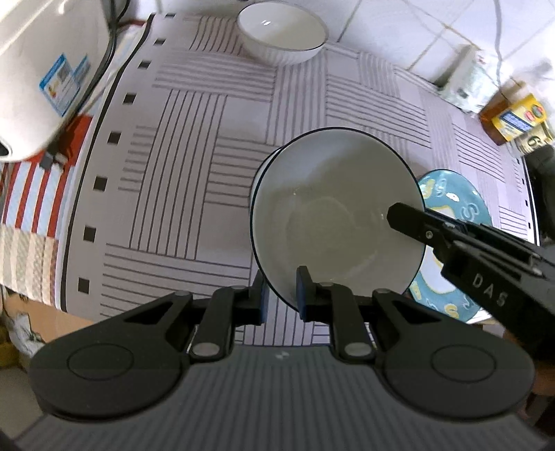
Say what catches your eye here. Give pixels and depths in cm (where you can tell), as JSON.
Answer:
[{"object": "yellow box", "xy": [517, 117]}, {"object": "blue egg plate", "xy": [451, 207], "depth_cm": 30.8}, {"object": "white rice cooker", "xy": [37, 69]}]

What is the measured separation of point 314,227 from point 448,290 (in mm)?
240

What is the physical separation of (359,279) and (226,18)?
0.401 m

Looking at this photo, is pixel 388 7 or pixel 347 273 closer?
pixel 347 273

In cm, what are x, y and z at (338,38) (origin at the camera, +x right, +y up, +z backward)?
(8.9, 29.0, -34.6)

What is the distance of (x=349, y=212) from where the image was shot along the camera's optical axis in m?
0.174

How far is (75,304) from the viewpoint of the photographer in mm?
180

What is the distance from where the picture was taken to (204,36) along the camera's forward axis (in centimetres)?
29.6

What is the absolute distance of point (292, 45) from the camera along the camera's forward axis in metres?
0.313

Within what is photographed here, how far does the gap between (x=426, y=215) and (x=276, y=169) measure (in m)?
0.097

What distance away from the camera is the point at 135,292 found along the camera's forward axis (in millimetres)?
203

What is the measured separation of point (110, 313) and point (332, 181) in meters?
0.223

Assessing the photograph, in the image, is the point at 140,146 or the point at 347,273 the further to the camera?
the point at 140,146

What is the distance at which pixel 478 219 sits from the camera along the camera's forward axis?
0.302 meters

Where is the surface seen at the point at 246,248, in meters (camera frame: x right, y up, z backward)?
(-0.034, -0.029, -0.242)

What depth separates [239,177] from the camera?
0.847 feet

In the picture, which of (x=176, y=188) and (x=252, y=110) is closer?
(x=176, y=188)

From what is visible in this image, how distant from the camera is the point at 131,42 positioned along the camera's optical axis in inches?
10.44
